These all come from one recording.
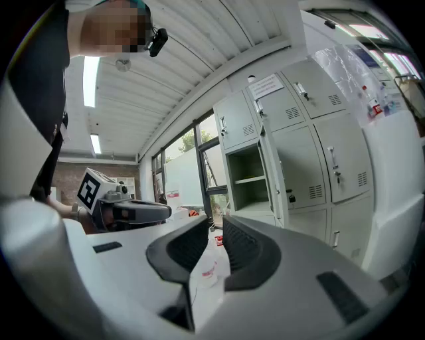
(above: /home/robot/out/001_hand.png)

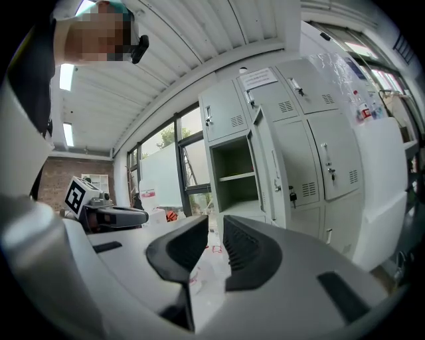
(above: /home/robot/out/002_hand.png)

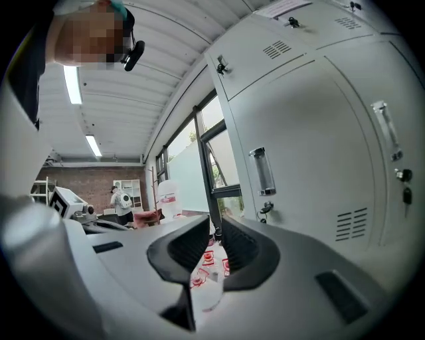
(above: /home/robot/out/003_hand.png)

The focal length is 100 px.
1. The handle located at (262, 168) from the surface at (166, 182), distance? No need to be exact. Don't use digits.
One hundred twenty-two centimetres
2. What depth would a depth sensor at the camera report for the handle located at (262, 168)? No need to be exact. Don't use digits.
Twenty-one centimetres
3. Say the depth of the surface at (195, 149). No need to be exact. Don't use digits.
One hundred seventy-seven centimetres
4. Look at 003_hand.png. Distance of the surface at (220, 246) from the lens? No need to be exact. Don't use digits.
One hundred nine centimetres
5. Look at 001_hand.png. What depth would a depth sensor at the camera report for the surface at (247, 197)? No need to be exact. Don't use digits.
Eighty-nine centimetres
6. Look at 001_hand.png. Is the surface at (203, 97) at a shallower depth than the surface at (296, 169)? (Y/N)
N
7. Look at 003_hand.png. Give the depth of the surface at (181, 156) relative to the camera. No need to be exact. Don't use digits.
Two hundred sixteen centimetres
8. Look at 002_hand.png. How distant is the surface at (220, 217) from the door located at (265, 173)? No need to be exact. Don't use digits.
Thirty-nine centimetres
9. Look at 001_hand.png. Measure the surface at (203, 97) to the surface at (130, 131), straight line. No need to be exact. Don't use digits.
Two hundred twenty-seven centimetres
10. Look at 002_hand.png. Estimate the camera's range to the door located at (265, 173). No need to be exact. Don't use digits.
Thirty-six centimetres
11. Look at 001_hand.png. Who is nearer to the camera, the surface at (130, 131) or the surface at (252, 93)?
The surface at (252, 93)
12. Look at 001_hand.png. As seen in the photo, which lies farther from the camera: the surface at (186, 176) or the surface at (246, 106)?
The surface at (186, 176)
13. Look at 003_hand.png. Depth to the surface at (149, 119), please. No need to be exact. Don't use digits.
Two hundred centimetres
